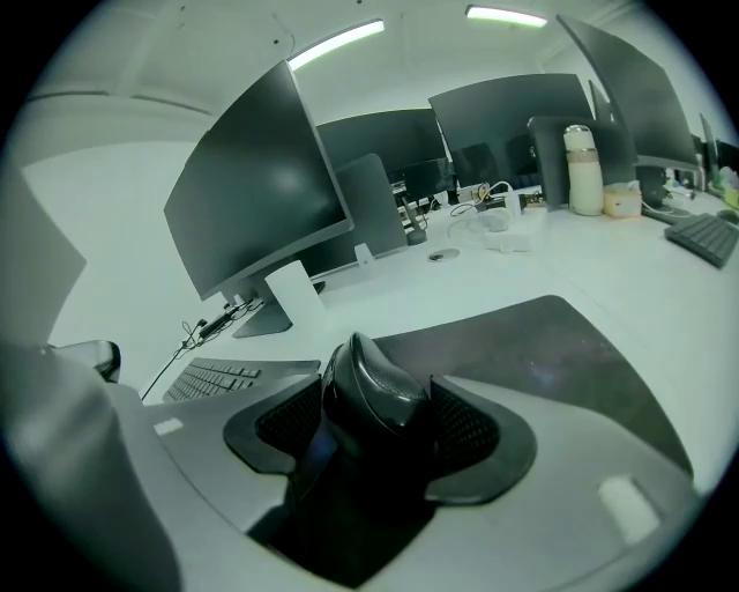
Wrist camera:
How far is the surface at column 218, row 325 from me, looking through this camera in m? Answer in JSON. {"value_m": 0.490}
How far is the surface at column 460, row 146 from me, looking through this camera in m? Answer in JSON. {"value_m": 0.461}
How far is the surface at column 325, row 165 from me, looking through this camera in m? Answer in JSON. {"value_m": 0.202}
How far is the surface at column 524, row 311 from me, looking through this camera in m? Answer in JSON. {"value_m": 0.136}
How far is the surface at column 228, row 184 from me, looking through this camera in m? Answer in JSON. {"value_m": 0.233}
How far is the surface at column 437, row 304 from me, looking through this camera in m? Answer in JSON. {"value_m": 0.205}
